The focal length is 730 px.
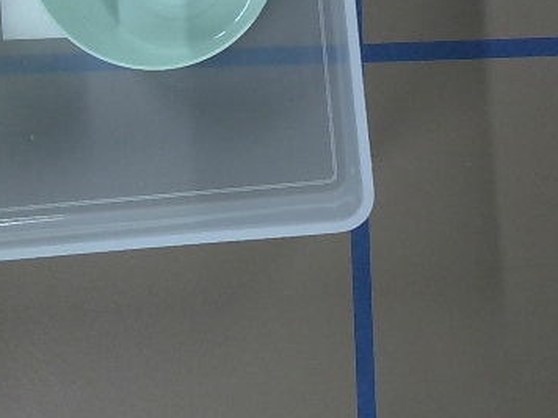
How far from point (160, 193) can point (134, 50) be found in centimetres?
7.5

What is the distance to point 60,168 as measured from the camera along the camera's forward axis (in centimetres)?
40.1

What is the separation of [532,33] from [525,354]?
0.172 m

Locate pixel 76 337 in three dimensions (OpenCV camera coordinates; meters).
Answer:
(-0.107, 0.068, 0.406)

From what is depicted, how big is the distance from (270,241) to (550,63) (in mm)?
177

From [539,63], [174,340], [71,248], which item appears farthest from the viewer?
[174,340]

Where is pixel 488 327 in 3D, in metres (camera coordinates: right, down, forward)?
(0.112, 0.064, 0.385)

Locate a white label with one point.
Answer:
[32, 3]

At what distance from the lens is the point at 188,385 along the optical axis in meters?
0.402

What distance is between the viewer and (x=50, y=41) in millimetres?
399

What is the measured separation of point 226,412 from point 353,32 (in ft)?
0.723

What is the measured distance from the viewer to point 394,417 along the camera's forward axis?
0.393m

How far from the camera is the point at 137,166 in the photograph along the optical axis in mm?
397

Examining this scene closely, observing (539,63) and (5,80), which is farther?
(5,80)

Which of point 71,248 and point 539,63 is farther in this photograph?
point 539,63

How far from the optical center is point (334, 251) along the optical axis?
0.390 metres

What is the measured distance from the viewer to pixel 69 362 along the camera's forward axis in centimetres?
40.7

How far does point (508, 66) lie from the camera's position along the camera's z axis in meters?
0.375
